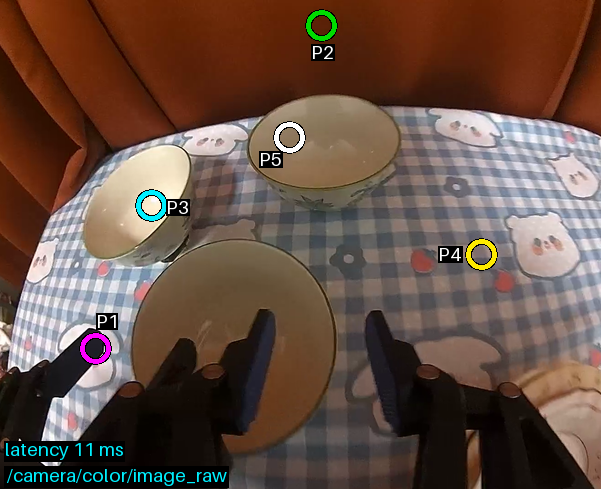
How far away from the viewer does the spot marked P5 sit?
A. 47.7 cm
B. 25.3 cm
B
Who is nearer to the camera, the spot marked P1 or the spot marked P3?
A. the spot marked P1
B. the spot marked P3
A
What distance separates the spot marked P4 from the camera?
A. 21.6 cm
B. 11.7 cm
A
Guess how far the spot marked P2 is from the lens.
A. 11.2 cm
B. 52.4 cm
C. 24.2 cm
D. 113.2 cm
C
